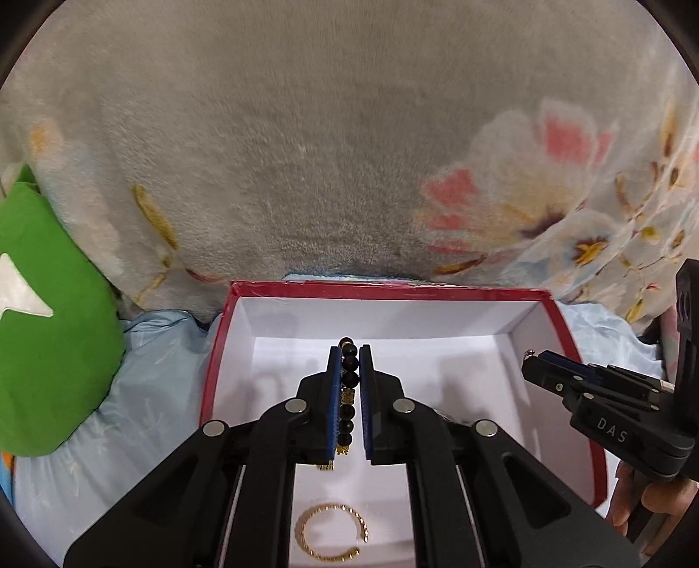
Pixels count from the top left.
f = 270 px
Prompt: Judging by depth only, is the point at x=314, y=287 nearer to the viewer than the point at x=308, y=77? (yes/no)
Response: No.

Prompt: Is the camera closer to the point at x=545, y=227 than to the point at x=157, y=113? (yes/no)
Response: No.

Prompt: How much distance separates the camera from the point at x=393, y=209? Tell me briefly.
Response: It's roughly 20.8 centimetres from the lens.

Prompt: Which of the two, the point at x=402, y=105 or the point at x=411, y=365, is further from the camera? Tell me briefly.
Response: Probably the point at x=411, y=365.

